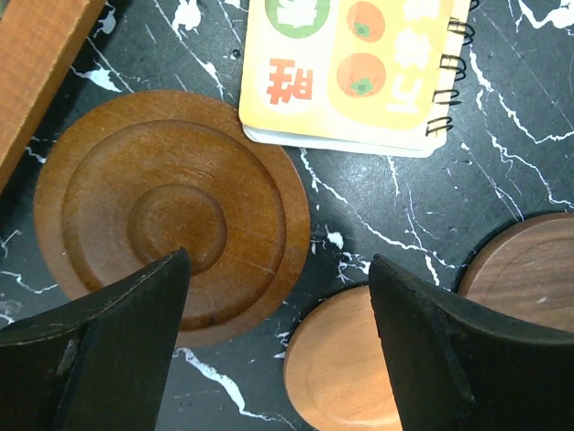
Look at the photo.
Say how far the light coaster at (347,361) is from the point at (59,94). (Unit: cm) Approximately 17.1cm.
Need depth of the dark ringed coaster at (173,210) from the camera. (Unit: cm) Estimated at 14.8cm.
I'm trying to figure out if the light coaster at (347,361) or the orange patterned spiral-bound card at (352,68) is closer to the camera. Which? I'd say the orange patterned spiral-bound card.
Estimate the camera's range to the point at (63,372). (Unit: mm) I'd estimate 65mm.
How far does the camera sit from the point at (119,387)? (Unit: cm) About 8.7cm from the camera.
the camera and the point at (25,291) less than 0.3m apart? yes
